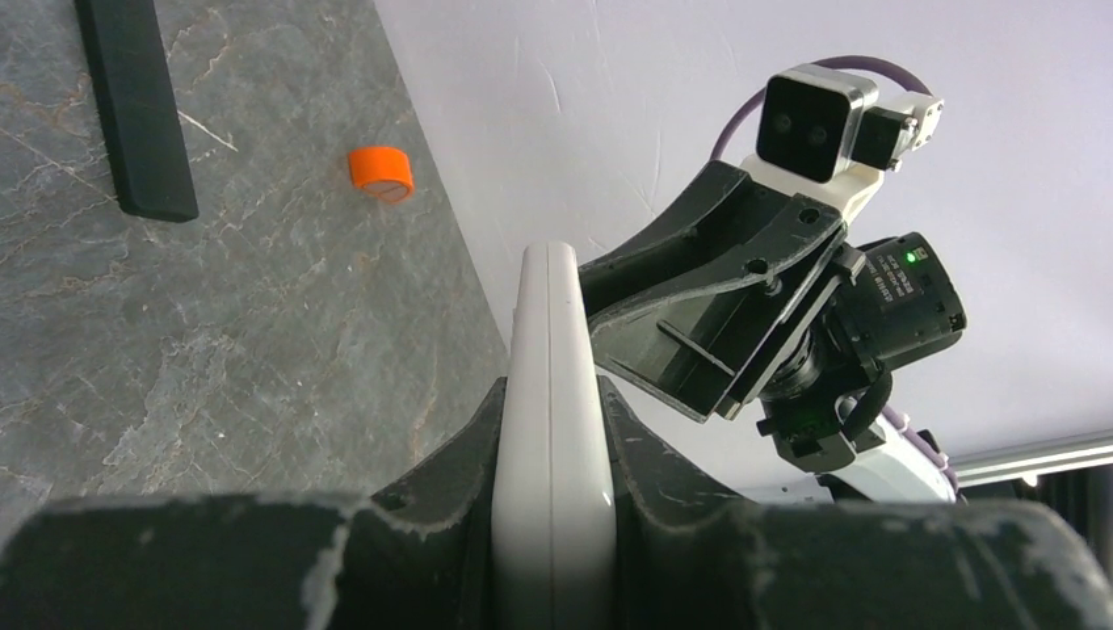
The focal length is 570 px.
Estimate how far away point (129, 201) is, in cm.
27.7
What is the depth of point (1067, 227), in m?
0.680
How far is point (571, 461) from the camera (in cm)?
7.8
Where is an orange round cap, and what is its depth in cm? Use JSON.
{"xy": [377, 163], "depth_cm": 50.4}
